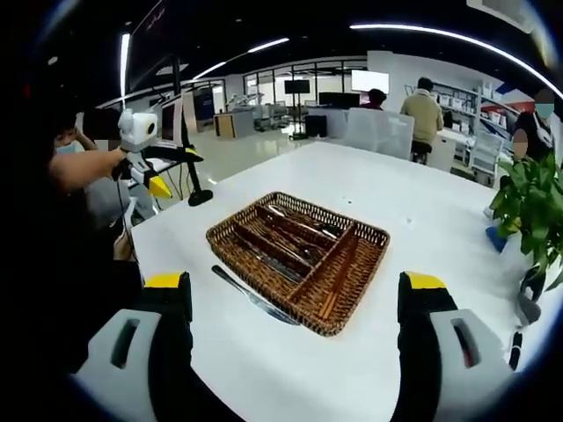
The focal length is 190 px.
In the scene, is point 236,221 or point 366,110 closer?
point 236,221

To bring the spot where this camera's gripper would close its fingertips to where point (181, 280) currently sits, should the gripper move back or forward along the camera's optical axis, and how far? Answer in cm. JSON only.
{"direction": "back", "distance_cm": 4.2}

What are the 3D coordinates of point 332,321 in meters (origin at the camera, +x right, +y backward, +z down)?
(0.068, -0.256, 0.210)

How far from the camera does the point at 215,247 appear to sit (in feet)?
1.235

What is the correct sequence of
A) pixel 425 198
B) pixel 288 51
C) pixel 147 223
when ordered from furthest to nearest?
pixel 288 51 > pixel 425 198 > pixel 147 223

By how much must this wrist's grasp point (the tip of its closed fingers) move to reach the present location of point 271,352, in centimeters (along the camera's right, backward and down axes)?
(-4.3, -8.8, 19.2)

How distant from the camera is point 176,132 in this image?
23.86 inches

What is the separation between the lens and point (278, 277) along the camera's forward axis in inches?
13.73

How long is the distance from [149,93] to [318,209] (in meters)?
6.954

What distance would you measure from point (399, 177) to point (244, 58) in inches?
255.60

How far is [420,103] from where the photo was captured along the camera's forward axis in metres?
1.596

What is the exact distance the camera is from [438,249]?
358 millimetres

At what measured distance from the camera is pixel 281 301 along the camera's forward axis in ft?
0.876

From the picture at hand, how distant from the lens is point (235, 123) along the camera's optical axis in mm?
4633

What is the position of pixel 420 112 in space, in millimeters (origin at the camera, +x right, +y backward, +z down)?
(1523, -1638, -979)

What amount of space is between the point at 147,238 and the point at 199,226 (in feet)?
0.630

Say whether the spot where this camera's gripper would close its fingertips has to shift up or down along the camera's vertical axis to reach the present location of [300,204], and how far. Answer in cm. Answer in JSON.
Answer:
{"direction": "up", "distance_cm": 3.3}

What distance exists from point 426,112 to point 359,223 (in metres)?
2.121

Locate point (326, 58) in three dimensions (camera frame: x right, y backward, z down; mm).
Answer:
(1158, -4779, -4487)

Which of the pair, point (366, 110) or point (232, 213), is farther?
point (366, 110)

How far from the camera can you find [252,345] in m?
0.227

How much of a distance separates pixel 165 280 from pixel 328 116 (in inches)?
191.74

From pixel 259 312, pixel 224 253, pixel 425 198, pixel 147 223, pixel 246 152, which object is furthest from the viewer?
pixel 246 152

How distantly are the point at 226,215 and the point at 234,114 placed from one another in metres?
4.737

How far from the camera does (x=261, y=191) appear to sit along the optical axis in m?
0.671

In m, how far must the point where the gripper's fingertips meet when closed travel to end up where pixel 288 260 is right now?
0.241
